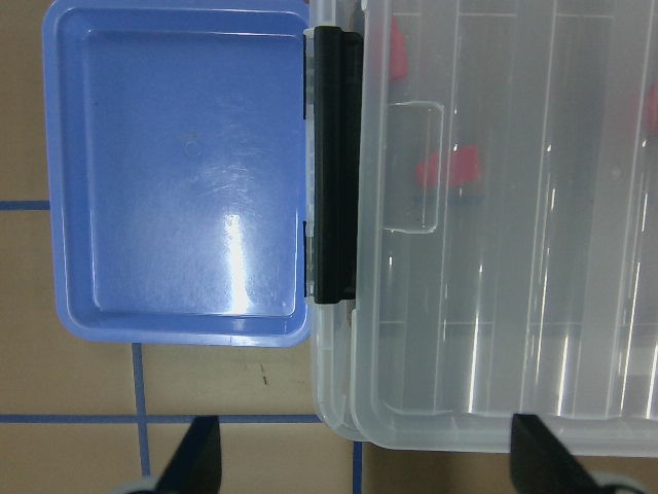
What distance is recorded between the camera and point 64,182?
1.524ft

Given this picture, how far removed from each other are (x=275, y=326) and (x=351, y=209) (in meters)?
0.219

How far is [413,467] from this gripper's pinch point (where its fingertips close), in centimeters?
42.1

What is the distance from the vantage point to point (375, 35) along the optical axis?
0.997 feet

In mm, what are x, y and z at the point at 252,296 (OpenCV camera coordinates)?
(-85, 53, 501)

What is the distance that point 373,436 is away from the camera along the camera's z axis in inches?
13.14

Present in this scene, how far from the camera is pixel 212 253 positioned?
49.4 centimetres

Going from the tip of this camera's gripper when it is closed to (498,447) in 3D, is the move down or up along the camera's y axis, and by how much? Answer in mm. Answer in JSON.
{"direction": "down", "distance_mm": 81}

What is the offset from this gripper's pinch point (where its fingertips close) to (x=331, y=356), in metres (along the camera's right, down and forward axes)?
(-0.013, 0.018, 0.169)

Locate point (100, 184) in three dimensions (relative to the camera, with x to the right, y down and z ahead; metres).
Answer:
(-0.238, -0.063, 0.485)

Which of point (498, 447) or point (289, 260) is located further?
point (289, 260)

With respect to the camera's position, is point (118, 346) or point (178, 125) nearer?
point (178, 125)

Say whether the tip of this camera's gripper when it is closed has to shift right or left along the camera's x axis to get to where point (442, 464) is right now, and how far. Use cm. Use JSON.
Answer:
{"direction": "right", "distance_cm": 11.0}

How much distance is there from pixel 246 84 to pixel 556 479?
439mm

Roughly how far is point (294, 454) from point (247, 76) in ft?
1.328

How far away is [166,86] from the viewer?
472 millimetres

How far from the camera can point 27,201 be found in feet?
1.603

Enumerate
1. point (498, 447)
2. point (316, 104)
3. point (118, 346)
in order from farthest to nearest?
point (118, 346), point (498, 447), point (316, 104)

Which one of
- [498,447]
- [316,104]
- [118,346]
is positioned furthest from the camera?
[118,346]

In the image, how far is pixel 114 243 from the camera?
1.619 ft

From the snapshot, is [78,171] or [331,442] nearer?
[78,171]

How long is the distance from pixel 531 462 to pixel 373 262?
19.6 cm

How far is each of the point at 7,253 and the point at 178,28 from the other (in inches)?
11.53

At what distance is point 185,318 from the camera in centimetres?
50.0

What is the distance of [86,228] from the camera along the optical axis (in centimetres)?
48.8

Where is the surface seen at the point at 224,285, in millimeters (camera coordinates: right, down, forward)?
(-114, 41, 499)

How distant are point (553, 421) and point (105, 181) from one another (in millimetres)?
459
